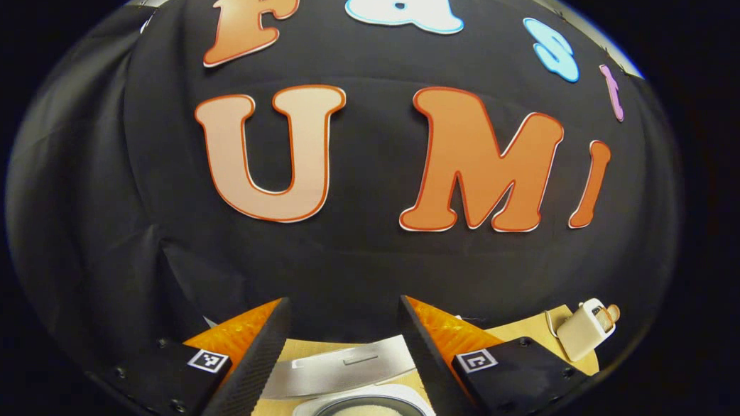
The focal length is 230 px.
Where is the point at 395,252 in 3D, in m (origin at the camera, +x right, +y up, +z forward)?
(0.056, -0.108, 0.479)

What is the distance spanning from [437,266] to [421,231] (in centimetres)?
11.7

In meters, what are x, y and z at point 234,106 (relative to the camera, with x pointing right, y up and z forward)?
(-0.264, 0.234, 0.350)

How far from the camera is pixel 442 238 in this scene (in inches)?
18.29

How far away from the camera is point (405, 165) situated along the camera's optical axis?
0.402m

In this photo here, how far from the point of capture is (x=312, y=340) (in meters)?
0.658

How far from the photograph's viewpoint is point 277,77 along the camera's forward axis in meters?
0.330

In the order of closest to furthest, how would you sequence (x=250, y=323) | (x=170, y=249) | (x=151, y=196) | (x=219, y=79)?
(x=250, y=323) → (x=219, y=79) → (x=151, y=196) → (x=170, y=249)

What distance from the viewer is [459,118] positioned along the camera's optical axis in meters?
0.360

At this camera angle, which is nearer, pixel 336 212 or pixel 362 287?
pixel 336 212

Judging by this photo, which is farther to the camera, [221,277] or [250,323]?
[221,277]

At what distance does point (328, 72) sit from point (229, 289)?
2.473ft

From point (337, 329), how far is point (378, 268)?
0.319 metres

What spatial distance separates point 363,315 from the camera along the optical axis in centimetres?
57.5

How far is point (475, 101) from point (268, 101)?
0.385 m

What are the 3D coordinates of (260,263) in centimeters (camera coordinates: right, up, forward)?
(-27.8, -16.4, 51.7)

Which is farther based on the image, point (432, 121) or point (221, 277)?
point (221, 277)

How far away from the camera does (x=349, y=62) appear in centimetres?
32.4

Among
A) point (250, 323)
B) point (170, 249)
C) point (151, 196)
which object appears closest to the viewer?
point (250, 323)

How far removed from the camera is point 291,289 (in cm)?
54.4

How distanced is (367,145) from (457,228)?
26.5 cm

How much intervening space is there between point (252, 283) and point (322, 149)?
48.2 cm

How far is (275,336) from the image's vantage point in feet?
0.335
